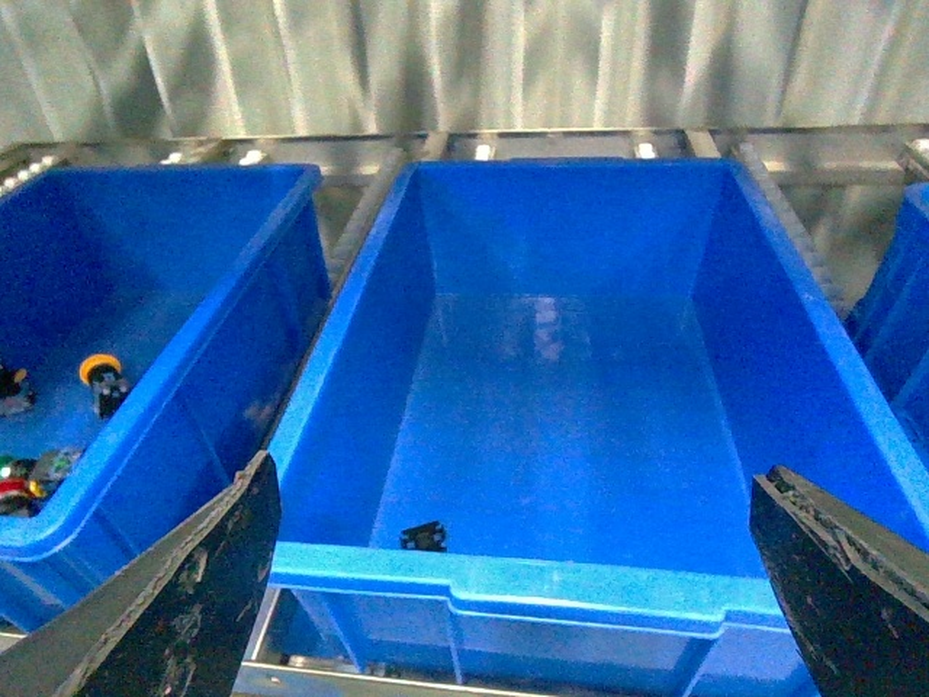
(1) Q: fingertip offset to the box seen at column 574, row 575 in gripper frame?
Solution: 42 mm right, 149 mm down, 102 mm forward
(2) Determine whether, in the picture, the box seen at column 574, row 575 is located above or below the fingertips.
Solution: below
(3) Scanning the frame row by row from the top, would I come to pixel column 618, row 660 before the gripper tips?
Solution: no
